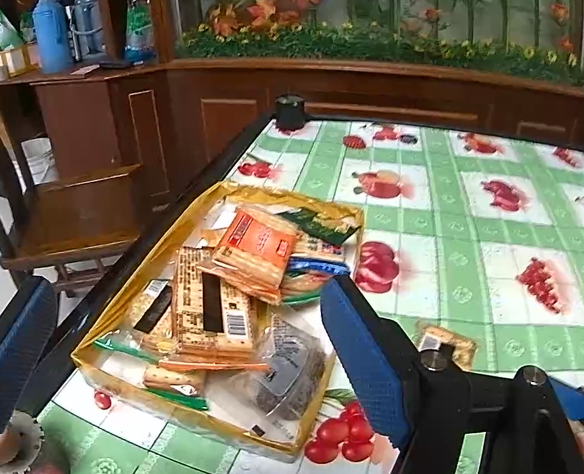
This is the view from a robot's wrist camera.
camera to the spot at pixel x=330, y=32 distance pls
Close to 130.8 centimetres.
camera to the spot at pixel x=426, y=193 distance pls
Close to 55.1 centimetres.
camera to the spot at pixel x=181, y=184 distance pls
Close to 168.9 centimetres.
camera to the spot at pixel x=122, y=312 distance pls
Close to 31.7 centimetres.
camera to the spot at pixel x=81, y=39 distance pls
Close to 135.4 centimetres.
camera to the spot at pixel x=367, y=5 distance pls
Close to 122.6 centimetres.
